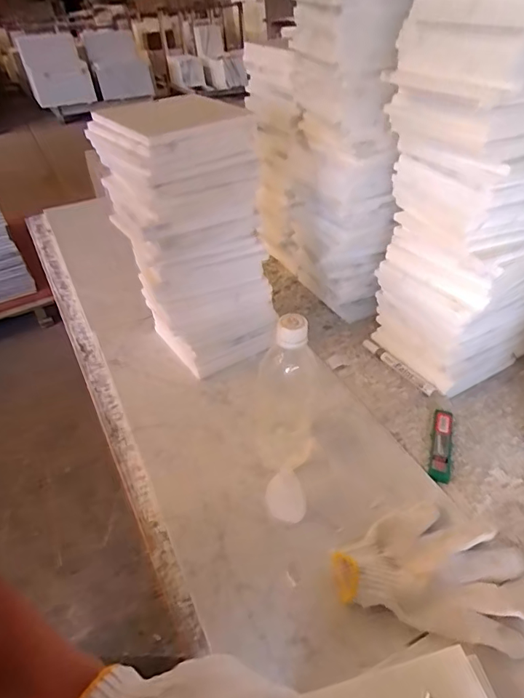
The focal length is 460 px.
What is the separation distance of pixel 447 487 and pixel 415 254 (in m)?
0.30

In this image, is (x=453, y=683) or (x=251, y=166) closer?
(x=453, y=683)

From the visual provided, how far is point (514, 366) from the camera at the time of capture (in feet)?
2.37

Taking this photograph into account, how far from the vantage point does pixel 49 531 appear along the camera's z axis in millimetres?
1370

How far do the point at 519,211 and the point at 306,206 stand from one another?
0.32 meters

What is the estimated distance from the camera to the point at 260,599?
457 mm

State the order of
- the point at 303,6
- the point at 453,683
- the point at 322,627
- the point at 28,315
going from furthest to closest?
1. the point at 28,315
2. the point at 303,6
3. the point at 322,627
4. the point at 453,683

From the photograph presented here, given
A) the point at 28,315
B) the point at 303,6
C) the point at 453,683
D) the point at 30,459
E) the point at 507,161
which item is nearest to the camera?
the point at 453,683

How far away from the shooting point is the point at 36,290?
2137 millimetres

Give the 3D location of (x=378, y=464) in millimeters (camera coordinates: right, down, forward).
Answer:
(144, 143, 576)

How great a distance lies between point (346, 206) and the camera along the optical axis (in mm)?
685

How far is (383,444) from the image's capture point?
0.61 m

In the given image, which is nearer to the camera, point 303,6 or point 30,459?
point 303,6

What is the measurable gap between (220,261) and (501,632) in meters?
0.51

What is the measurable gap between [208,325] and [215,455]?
0.18 metres

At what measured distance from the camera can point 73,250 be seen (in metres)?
1.32

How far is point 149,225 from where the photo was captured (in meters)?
0.56

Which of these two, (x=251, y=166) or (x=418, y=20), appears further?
(x=251, y=166)

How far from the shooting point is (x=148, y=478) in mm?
582

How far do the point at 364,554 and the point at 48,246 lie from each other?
962mm

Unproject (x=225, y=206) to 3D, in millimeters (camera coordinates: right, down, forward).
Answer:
(-47, -181, 591)

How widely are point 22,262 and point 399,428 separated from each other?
1.96 m

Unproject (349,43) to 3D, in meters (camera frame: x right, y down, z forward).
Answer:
(0.106, -0.370, 0.561)
